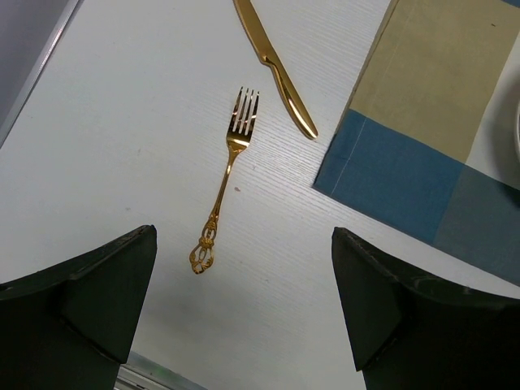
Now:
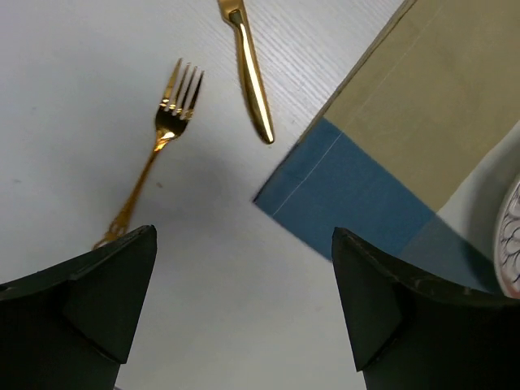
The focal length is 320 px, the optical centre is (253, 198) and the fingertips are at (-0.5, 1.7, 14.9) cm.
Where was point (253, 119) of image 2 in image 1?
[298, 123]
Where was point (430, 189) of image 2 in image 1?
[452, 145]
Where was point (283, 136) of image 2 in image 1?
[323, 131]
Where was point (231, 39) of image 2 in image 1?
[271, 75]
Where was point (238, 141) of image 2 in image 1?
[291, 142]
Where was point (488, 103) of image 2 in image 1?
[468, 73]
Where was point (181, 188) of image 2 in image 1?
[254, 188]
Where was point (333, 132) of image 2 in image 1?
[360, 118]
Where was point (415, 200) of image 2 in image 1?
[443, 156]
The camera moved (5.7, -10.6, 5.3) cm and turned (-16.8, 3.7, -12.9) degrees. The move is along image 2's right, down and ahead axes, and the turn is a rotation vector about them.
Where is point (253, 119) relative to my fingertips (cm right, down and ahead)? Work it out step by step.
Same point in image 1: (298, 123)
Lens distortion: small
Without the rotation = (298, 123) rotated by (16.8, -3.7, 12.9) degrees = (310, 27)
Parallax in y = 27 - 119 = -92 px
Pixels from centre = 27 - 198 = -171 px
Depth = (focal length · move down - pixels from centre · move ahead) / parallax = (320 · (-10.6) - (-171) · 5.3) / (-92) = (-3392 - (-906.3)) / (-92) = -2485.7 / (-92) = 27.0 cm
Right of the camera = (x - centre x) · depth / focal length = (253 - 253) · 27.0 / 320 = 0.0 cm
Down from the camera = (y - centre y) · depth / focal length = (119 - 198) · 27.0 / 320 = -6.7 cm
From the fingertips = (right, down, depth) - fingertips = (0.0, -6.7, 27.0) - (-0.5, 1.7, 14.9) = (0.5, -8.4, 12.1) cm
Would the fingertips close on that exact spot? no
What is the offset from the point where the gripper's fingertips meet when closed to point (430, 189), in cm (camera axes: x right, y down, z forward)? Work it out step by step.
Same point in image 1: (452, 145)
Lens distortion: small
Without the rotation = (452, 145) rotated by (16.8, -3.7, 12.9) degrees = (455, 93)
Parallax in y = 93 - 189 = -96 px
Pixels from centre = 93 - 198 = -105 px
Depth = (focal length · move down - pixels from centre · move ahead) / parallax = (320 · (-10.6) - (-105) · 5.3) / (-96) = (-3392 - (-556.5)) / (-96) = -2835.5 / (-96) = 29.5 cm
Right of the camera = (x - centre x) · depth / focal length = (430 - 253) · 29.5 / 320 = 16.3 cm
Down from the camera = (y - centre y) · depth / focal length = (189 - 198) · 29.5 / 320 = -0.8 cm
From the fingertips = (right, down, depth) - fingertips = (16.3, -0.8, 29.5) - (-0.5, 1.7, 14.9) = (16.8, -2.5, 14.6) cm
Would the fingertips close on that exact spot? no
